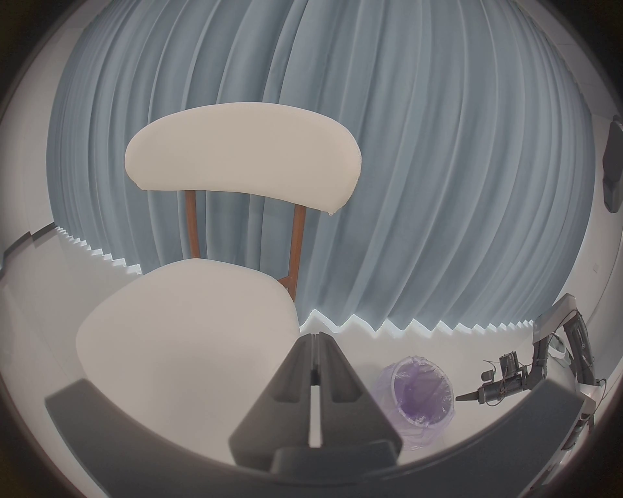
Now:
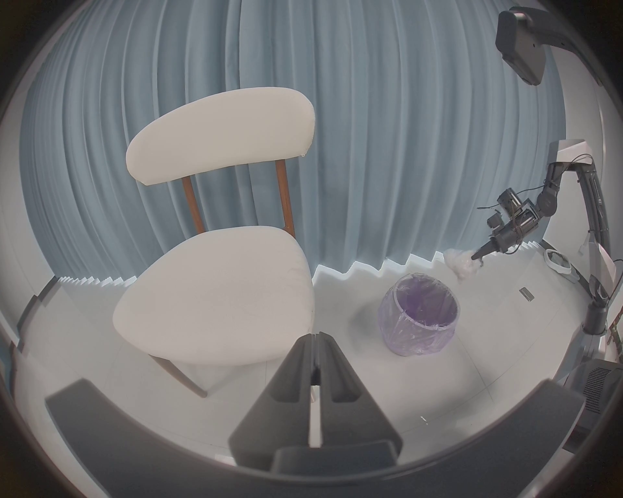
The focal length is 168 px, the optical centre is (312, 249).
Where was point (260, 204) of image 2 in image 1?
[269, 236]
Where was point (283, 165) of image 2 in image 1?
[304, 208]
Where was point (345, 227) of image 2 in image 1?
[353, 282]
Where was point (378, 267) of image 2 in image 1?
[375, 328]
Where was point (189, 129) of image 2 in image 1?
[205, 137]
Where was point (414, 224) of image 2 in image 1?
[426, 292]
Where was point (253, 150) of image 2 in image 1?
[273, 185]
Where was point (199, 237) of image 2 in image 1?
[188, 265]
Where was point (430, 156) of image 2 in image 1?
[462, 227]
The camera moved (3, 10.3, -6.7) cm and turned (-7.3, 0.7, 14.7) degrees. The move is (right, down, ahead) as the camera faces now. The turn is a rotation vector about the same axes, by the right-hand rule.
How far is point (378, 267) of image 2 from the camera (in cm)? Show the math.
Same point in image 1: (375, 328)
Lens distortion: too large to triangulate
Depth ≈ 88.0 cm
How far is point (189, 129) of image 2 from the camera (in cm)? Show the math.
Same point in image 1: (205, 137)
Lens distortion: too large to triangulate
Depth ≈ 31.0 cm
